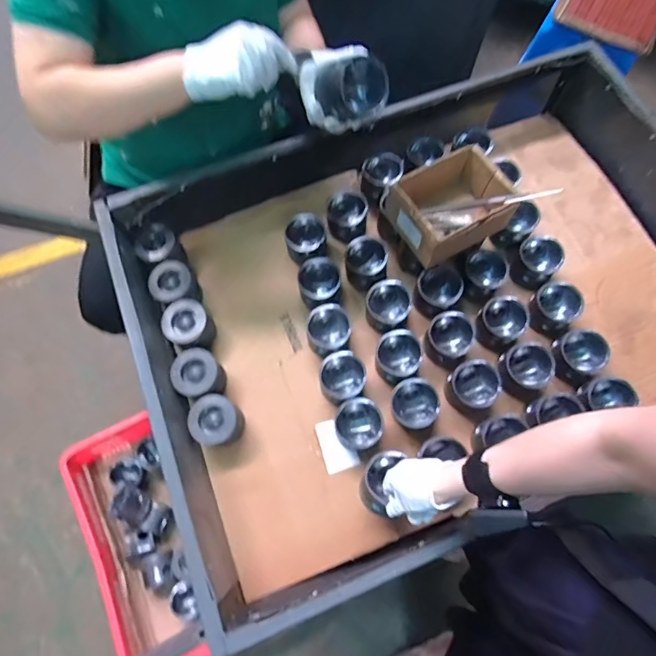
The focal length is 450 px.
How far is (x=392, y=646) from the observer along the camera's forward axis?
113.7 cm

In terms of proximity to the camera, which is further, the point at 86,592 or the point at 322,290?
the point at 86,592

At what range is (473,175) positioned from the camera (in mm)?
853

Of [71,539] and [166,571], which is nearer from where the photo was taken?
[166,571]

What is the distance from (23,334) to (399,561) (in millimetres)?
1618

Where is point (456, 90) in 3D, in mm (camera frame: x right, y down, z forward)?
(258, -478, 901)

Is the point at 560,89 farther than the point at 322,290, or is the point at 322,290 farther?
the point at 560,89

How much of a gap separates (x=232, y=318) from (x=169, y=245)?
203 mm

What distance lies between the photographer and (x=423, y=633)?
3.677ft

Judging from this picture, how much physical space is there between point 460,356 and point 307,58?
0.549m

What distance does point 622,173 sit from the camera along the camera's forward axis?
954mm

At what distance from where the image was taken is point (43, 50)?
22.57 inches

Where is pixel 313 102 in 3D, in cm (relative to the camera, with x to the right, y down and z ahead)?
(-2.1, -33.7, 66.9)

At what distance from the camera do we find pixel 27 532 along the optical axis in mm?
1238

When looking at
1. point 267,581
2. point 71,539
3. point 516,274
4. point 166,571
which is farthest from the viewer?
point 71,539

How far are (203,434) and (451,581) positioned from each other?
750 millimetres

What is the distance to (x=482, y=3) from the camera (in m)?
1.252

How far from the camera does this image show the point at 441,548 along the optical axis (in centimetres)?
63.7

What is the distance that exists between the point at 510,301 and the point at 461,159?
276mm

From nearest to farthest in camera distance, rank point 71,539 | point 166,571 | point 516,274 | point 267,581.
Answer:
point 267,581, point 516,274, point 166,571, point 71,539

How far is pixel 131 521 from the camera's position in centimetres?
117.2

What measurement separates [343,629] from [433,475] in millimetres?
828

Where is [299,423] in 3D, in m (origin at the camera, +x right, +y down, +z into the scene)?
(-0.055, 0.186, 0.868)
